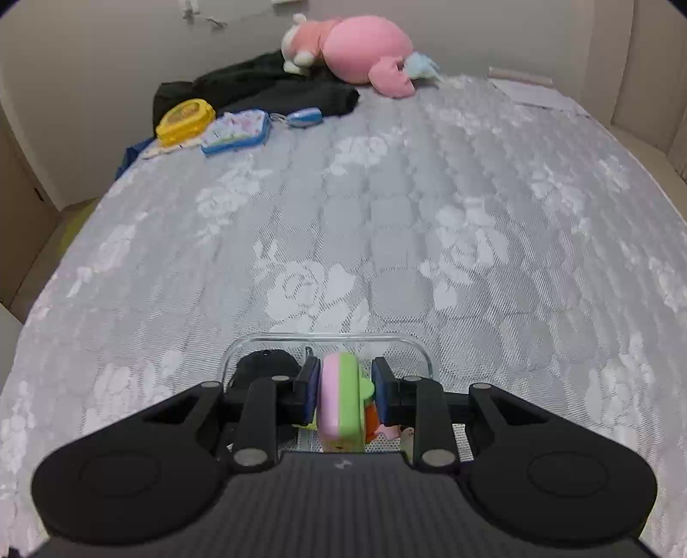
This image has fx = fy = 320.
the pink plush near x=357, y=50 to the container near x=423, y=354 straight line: 808 mm
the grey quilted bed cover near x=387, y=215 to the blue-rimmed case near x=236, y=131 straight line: 408 mm
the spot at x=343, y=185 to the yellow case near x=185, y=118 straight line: 516 mm
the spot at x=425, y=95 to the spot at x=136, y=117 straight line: 1296 mm
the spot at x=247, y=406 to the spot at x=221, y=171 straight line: 605 mm
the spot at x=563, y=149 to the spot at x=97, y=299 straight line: 982 mm
